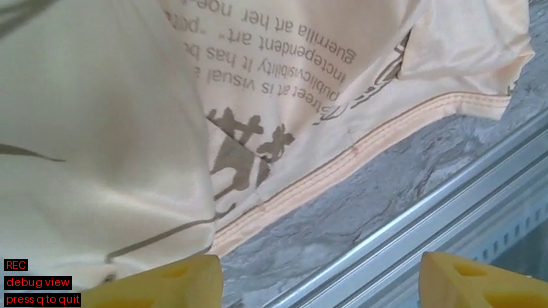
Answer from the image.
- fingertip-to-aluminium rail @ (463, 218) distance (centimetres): 19.4
